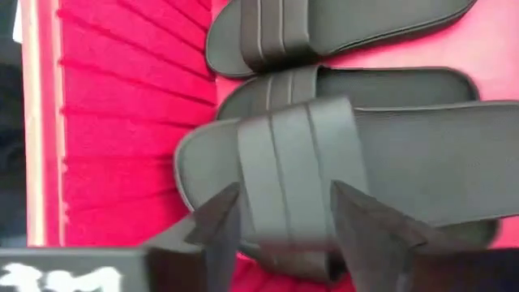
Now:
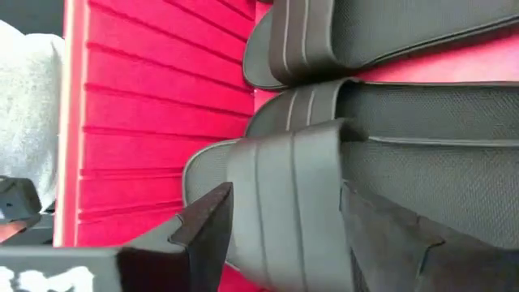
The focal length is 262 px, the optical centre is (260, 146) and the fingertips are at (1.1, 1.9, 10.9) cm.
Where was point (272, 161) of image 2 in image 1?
[290, 132]
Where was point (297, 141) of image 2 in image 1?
[312, 110]
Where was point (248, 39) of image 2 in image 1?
[209, 29]
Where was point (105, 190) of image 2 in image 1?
[89, 179]
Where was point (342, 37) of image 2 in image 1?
[314, 27]
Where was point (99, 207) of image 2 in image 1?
[85, 198]
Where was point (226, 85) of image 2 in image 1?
[192, 72]
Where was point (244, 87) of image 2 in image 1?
[208, 75]
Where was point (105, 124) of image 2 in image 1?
[83, 105]
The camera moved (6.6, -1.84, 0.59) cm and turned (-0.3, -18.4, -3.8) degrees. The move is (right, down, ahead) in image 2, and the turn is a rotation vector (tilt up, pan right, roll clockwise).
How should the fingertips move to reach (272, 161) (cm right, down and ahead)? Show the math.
Match in image 1: (290, 132)
Lens distortion: small
Without the rotation = (290, 132) rotated by (0.3, 18.4, 3.8) degrees = (383, 134)
Disparity in x = 383 − 272 = 111 px
Pixels from centre = 383 − 260 = 123 px
Depth = (focal length × move right − pixels from centre × move ahead) / disparity = (262 × 6.6 − 123 × 0.59) / 111 = (1729.2 − 72.57) / 111 = 1656.63 / 111 = 14.9 cm
Right of the camera = (x − centre x) × depth / focal length = (272 − 260) × 14.9 / 262 = 0.7 cm
Down from the camera = (y − centre y) × depth / focal length = (161 − 146) × 14.9 / 262 = 0.9 cm
Offset = (right, down, depth) − fingertips = (0.7, 0.9, 14.9) − (1.1, 1.9, 10.9) = (-0.4, -1.0, 4.0) cm
Between the fingers? no
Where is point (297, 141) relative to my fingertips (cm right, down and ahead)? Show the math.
Match in image 1: (312, 110)
Lens distortion: small
Without the rotation = (312, 110) rotated by (0.3, 18.4, 3.8) degrees = (412, 111)
Disparity in x = 412 − 297 = 115 px
Pixels from centre = 412 − 260 = 152 px
Depth = (focal length × move right − pixels from centre × move ahead) / disparity = (262 × 6.6 − 152 × 0.59) / 115 = (1729.2 − 89.68) / 115 = 1639.52 / 115 = 14.3 cm
Right of the camera = (x − centre x) × depth / focal length = (297 − 260) × 14.3 / 262 = 2.0 cm
Down from the camera = (y − centre y) × depth / focal length = (141 − 146) × 14.3 / 262 = -0.3 cm
Offset = (right, down, depth) − fingertips = (2.0, -0.3, 14.3) − (1.1, 1.9, 10.9) = (0.9, -2.2, 3.4) cm
Between the fingers? no
